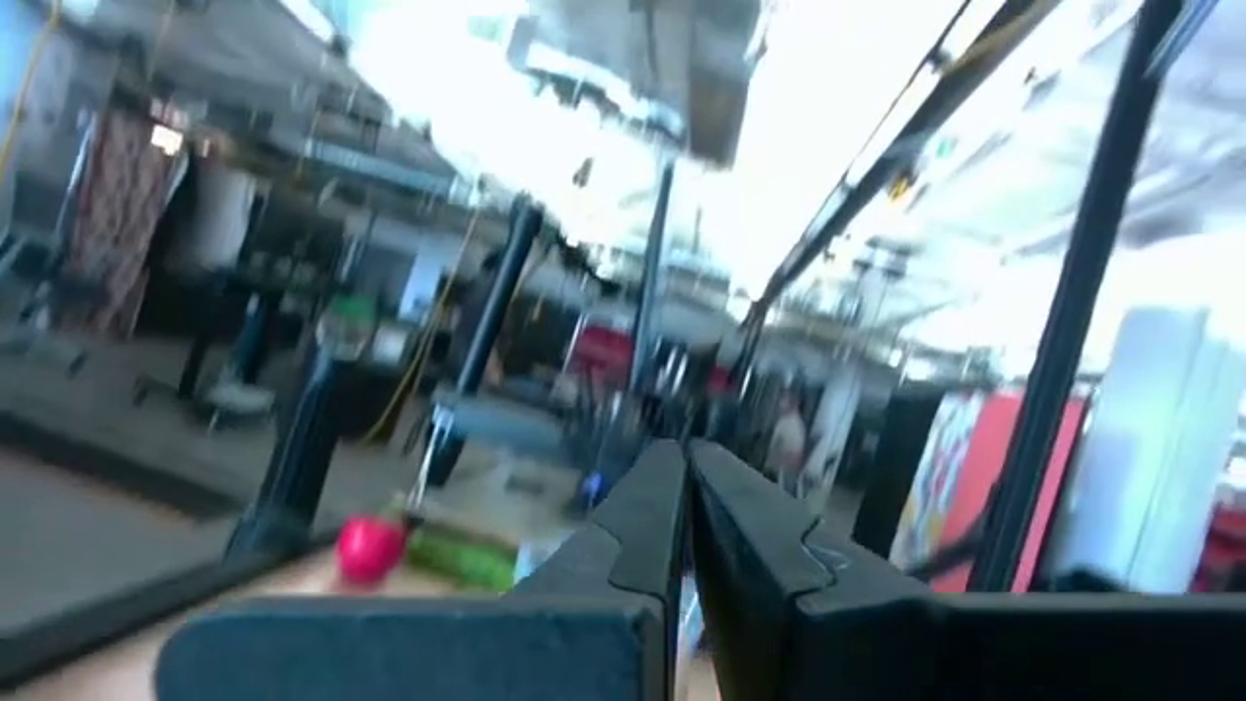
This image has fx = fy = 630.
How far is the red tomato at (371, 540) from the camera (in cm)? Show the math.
True size ≈ 6.5 cm
Edge pixels: (371, 516), (371, 583)
Size in the image = 583 - 516 = 67 px
Depth = focal length × true size / size in the image = 630 × 6.5 / 67 = 61.1 cm
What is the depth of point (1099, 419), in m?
3.625
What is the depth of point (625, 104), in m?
4.118
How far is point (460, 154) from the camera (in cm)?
446.0
